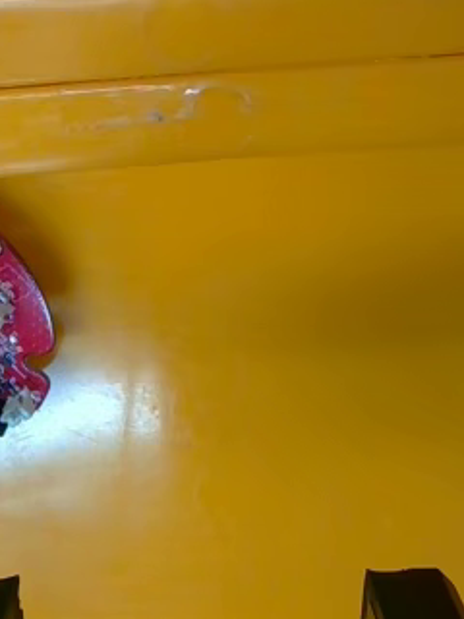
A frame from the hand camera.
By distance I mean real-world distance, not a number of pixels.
What's the length of the vector from the spot at (265, 354) to the spot at (203, 596)? A rough figure will do.
Answer: Approximately 10 centimeters
For this image, determine the depth of the spot at (312, 18). A rough figure will do.
Answer: Approximately 11 centimeters
Find the depth of the spot at (70, 598). A rough figure will do.
Answer: Approximately 28 centimeters
Depth-wise, how much farther is the spot at (105, 550) than the spot at (132, 291)? A rough figure will do.
Answer: Approximately 5 centimeters
How far from the camera would you say the spot at (227, 134) is? A rough figure will do.
Answer: Approximately 12 centimeters
depth from camera for the spot at (265, 354)
A rough figure will do.
Answer: Approximately 22 centimeters
What's the camera's distance to the spot at (203, 596)? A rough figure will do.
Answer: Approximately 28 centimeters
